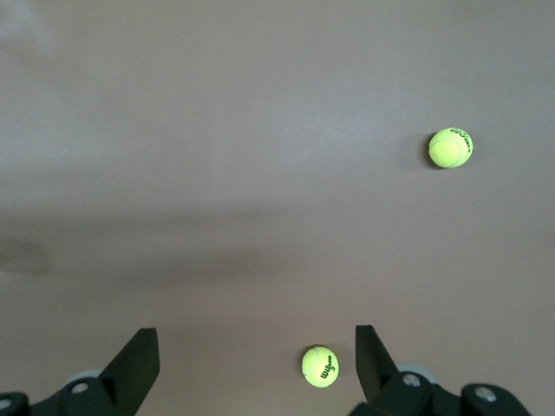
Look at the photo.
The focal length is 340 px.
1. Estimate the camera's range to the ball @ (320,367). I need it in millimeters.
About 601 mm from the camera.
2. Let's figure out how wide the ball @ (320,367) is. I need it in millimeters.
Roughly 69 mm.
